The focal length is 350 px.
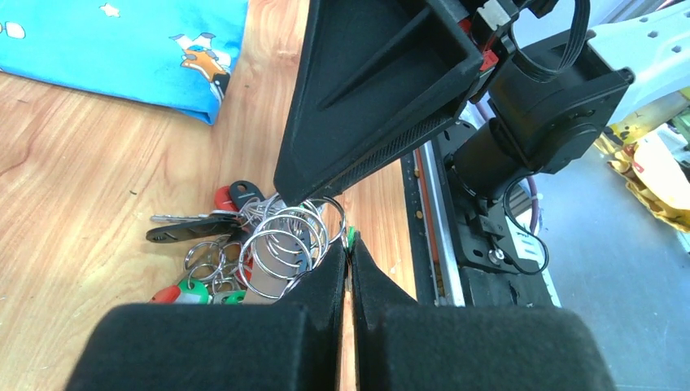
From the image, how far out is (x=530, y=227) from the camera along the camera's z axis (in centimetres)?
37.8

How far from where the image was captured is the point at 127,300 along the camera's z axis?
17.1 cm

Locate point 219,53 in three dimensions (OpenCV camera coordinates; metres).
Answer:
(-0.105, -0.116, 0.277)

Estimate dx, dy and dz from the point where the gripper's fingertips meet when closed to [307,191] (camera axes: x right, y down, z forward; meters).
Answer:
(-0.015, -0.021, -0.025)

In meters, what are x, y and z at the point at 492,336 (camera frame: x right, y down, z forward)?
(0.013, 0.013, 0.032)

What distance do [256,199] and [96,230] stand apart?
8.7cm

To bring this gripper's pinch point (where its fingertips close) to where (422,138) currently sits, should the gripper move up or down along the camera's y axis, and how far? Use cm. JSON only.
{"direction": "up", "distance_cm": 4.6}

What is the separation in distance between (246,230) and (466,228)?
0.649 ft

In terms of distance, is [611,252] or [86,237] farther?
[611,252]

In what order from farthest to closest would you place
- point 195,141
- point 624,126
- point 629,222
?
point 624,126, point 629,222, point 195,141

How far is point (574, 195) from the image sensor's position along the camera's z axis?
0.480 metres

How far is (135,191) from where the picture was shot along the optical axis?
20.3 cm

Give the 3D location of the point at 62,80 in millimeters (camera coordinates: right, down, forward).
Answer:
(-177, -73, 213)

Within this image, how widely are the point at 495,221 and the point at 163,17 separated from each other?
13.14 inches

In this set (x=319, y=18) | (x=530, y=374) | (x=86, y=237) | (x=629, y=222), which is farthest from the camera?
(x=629, y=222)

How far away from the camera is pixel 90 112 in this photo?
216 mm

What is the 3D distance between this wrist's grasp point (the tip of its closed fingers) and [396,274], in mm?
119

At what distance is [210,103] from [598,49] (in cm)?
27.9

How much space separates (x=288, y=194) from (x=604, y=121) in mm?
253

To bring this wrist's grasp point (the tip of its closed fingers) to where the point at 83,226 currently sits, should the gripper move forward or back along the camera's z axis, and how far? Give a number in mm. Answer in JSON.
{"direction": "forward", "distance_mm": 31}

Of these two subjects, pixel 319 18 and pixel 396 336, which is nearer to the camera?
pixel 396 336

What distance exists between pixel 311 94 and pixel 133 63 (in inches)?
7.13

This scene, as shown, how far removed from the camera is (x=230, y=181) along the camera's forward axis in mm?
236

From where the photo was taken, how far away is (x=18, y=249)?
0.162 metres

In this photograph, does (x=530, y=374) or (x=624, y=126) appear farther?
(x=624, y=126)

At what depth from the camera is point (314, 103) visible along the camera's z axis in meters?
0.125

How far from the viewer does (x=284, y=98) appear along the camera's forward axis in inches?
12.17
